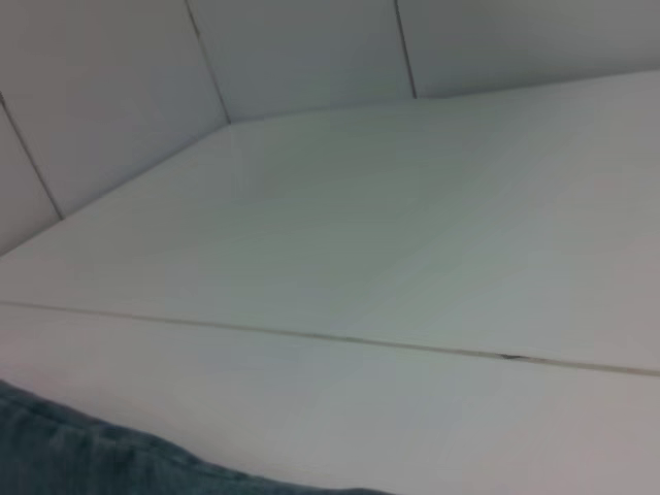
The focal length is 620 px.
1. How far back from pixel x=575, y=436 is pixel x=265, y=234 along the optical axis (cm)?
31.8
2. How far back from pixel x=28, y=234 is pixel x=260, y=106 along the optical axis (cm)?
17.4
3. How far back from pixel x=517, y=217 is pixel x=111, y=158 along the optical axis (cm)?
36.3
